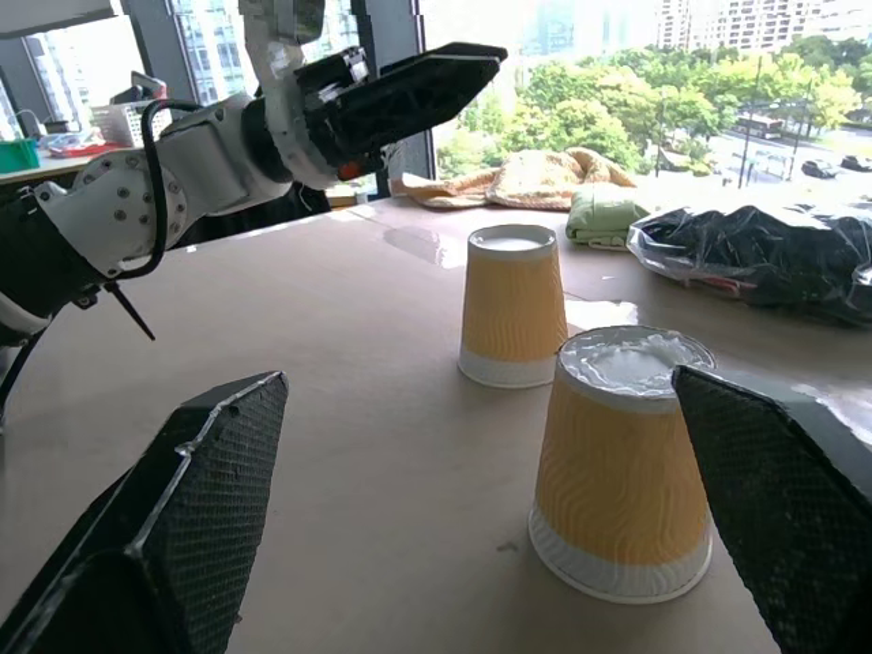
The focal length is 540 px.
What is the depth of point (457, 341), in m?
0.384
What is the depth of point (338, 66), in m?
0.289
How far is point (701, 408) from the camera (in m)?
0.092
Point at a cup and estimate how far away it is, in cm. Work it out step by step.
Pixel: (512, 300)
Endpoints: (509, 388), (522, 225)
Size in the image = √((522 - 509)² + (388 - 225)²) = 164 px
Actual size ≈ 10.0 cm
Depth = focal length × actual size / size in the image = 540 × 10.0 / 164 = 32.9 cm
